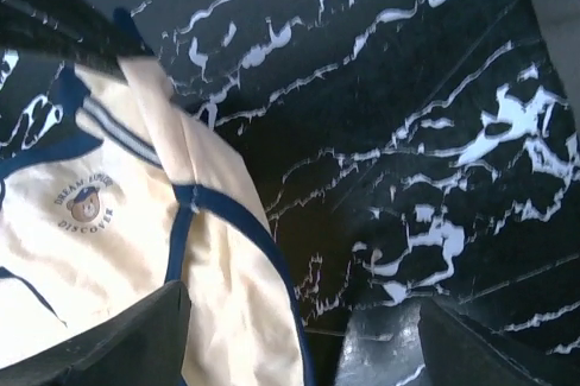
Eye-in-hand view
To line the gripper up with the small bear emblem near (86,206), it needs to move 11.7 centimeters to the left.
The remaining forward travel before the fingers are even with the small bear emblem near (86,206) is 10.0 centimeters.
